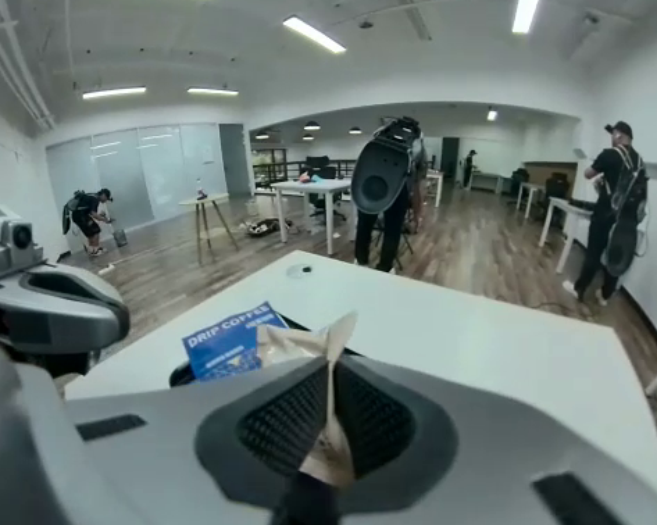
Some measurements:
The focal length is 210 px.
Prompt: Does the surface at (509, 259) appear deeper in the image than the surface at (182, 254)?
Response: no

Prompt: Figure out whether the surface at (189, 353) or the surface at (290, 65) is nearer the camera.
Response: the surface at (189, 353)

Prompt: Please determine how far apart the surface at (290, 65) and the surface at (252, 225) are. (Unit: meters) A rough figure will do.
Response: 3.8 m

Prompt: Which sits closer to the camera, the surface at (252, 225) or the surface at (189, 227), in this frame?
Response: the surface at (252, 225)

